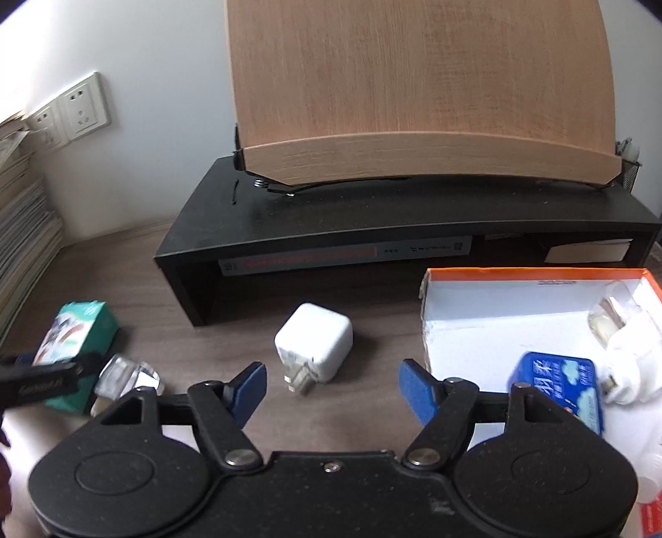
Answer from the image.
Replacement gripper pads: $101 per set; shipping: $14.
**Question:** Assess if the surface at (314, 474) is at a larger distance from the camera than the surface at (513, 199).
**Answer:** No

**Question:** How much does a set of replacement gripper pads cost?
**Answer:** $101 per set

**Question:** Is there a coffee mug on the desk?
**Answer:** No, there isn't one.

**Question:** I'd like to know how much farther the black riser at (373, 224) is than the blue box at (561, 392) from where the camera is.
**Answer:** 69 mm

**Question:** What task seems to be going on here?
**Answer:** Sorting small items into a box

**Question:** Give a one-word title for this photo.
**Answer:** Desktop

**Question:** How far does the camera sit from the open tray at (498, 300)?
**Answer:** 206 mm

